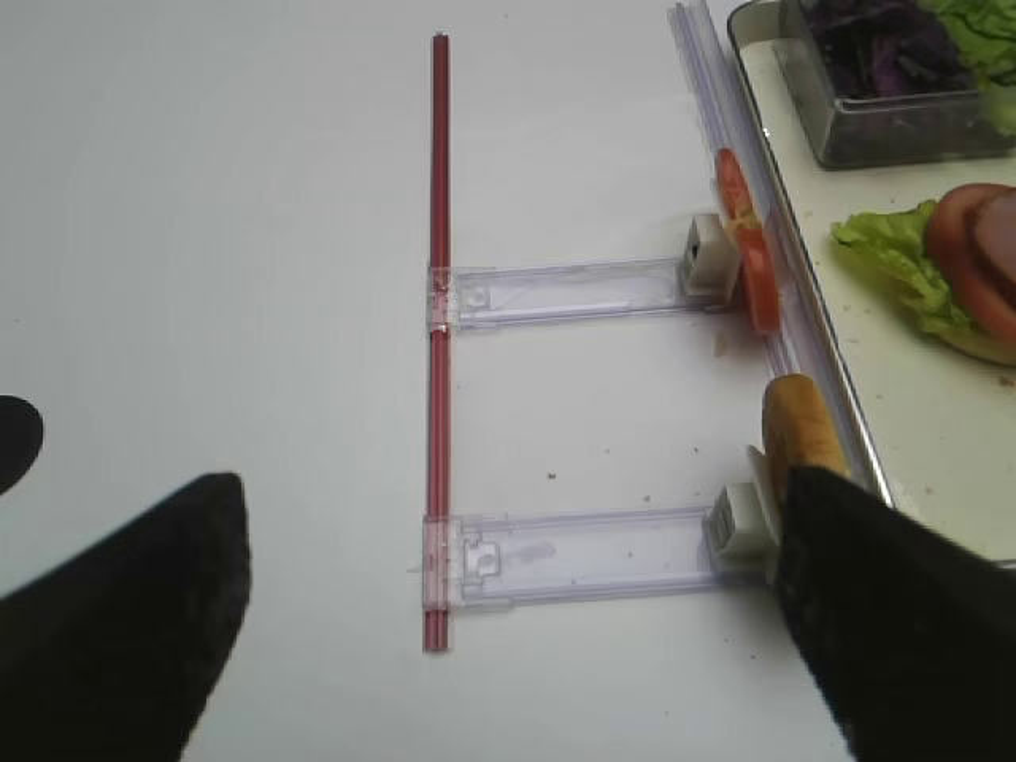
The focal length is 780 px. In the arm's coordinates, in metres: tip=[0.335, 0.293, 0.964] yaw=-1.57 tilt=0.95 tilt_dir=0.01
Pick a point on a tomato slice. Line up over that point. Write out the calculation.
Tomato slice: at (756, 262)
Spot straight below the gripper: (523, 721)
Error right in the picture ≈ 0.104 m
Error up in the picture ≈ 0.170 m
Picture right, in the arm's axes = (cos(yaw), sin(yaw)) = (cos(-1.57), sin(-1.57)) = (0.001, -1.000)
Picture up, in the arm's axes = (-sin(yaw), cos(yaw)) = (1.000, 0.001)
Move = error right × picture right + error up × picture up = 0.104 × (0.001, -1.000) + 0.170 × (1.000, 0.001) = (0.170, -0.104) m
Goal = tip + move = (0.335, 0.293) + (0.170, -0.104) = (0.505, 0.189) m
Distance to move = √(0.170² + (-0.104)²) = 0.199 m
Lined up to begin with (within 0.02 m)? 0.199 ≥ 0.02, so no
